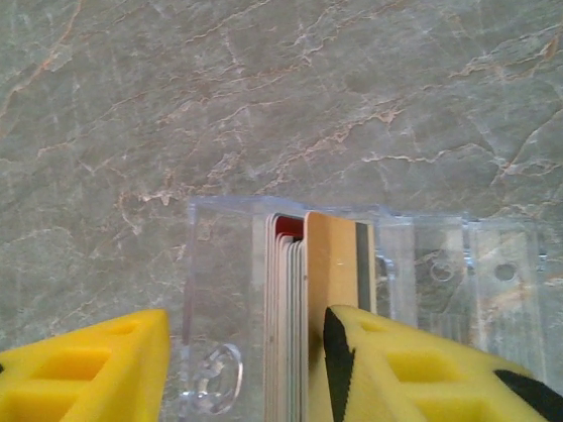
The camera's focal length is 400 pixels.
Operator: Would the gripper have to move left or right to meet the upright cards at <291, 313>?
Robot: It's right for the upright cards at <291, 313>.
